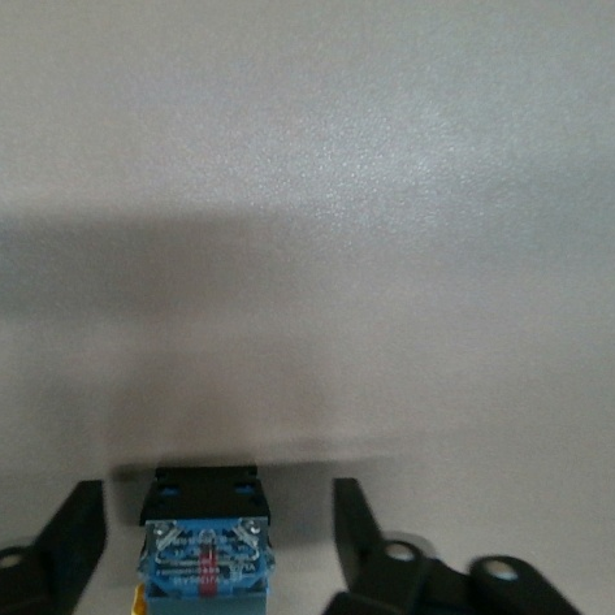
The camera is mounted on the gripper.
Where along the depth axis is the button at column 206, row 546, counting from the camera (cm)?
The button at column 206, row 546 lies at roughly 13.2 centimeters from the camera.
